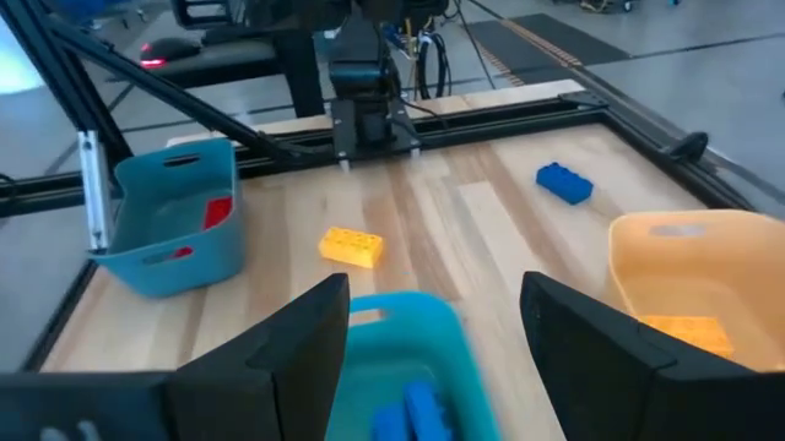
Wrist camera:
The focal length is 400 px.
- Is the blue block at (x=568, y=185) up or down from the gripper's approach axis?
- Down.
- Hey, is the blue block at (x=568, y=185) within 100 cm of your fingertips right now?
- Yes.
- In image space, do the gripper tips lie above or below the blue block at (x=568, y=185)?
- Below.
